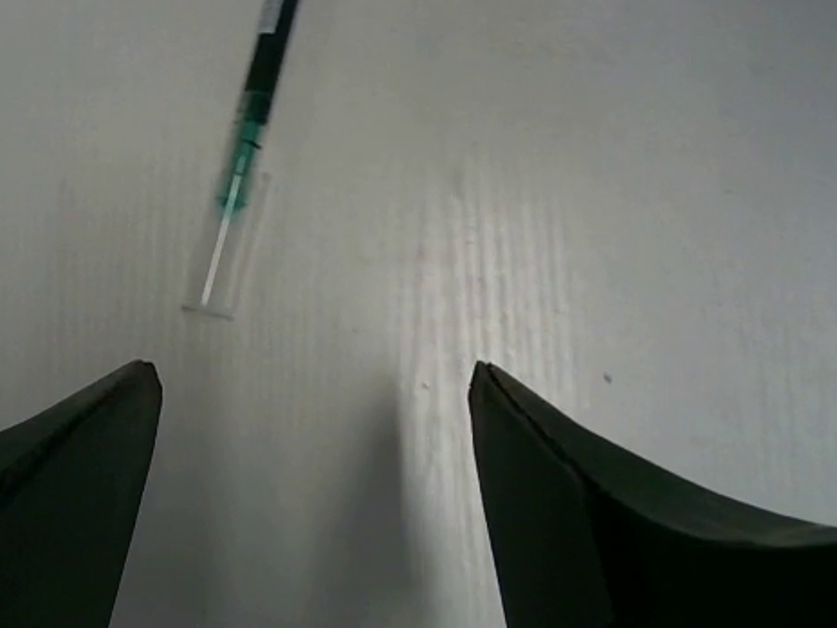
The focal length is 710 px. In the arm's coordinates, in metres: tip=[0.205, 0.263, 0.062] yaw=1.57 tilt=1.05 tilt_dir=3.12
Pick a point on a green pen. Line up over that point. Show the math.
Green pen: pixel (267, 58)
Spot straight below the gripper: (314, 391)
Error right in the picture ≈ -0.015 m
Error up in the picture ≈ 0.097 m
Picture right, in the arm's axes = (cos(yaw), sin(yaw)) = (cos(1.57), sin(1.57)) = (0.001, 1.000)
Picture up, in the arm's axes = (-sin(yaw), cos(yaw)) = (-1.000, 0.001)
Move = error right × picture right + error up × picture up = -0.015 × (0.001, 1.000) + 0.097 × (-1.000, 0.001) = (-0.097, -0.015) m
Goal = tip + move = (0.205, 0.263) + (-0.097, -0.015) = (0.108, 0.248) m
Length of the move = √((-0.097)² + (-0.015)²) = 0.098 m
Lined up before the move (within 0.02 m)? 0.098 ≥ 0.02, so no
